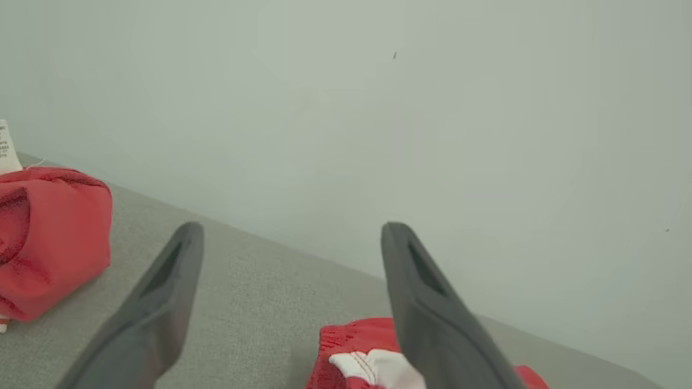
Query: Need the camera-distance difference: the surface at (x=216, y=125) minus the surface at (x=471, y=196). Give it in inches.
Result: -4.8
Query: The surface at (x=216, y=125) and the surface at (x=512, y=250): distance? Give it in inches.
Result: 19.8
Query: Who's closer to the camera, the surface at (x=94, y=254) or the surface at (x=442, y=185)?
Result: surface at (x=94, y=254)
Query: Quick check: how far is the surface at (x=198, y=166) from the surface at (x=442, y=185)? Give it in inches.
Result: 14.0
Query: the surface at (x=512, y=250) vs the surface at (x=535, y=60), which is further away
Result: surface at (x=512, y=250)
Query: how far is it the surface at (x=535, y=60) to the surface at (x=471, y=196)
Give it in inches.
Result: 8.2
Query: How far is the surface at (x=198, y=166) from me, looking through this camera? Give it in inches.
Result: 23.6
